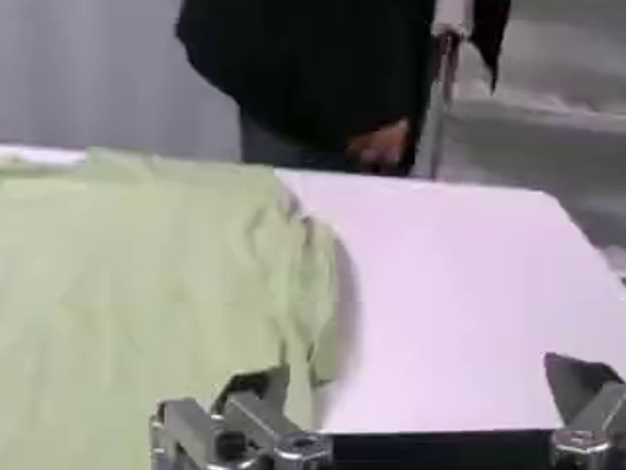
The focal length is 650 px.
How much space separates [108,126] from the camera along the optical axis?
1.988m

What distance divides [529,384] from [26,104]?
1.865 metres

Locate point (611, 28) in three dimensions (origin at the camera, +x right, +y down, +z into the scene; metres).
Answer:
(0.775, -0.539, 1.595)

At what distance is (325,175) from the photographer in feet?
2.340

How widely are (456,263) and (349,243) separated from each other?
0.098 meters

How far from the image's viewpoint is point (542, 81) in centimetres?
149.7

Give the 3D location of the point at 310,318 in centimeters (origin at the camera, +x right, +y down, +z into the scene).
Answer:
(-0.1, 6.0, 47.2)

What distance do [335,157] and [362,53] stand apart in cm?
14.5

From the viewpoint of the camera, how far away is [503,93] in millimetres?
1351

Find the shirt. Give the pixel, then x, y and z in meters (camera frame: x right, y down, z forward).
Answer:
(8,298), at (-0.204, 0.043, 0.473)

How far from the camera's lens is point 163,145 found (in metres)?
2.013

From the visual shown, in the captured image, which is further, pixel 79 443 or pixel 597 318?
pixel 597 318

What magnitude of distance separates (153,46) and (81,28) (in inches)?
7.50

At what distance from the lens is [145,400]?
0.394 meters

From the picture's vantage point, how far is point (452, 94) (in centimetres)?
120.1

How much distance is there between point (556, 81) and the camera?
1.506m

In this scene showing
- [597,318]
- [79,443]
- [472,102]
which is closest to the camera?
[79,443]

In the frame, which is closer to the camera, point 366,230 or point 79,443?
point 79,443
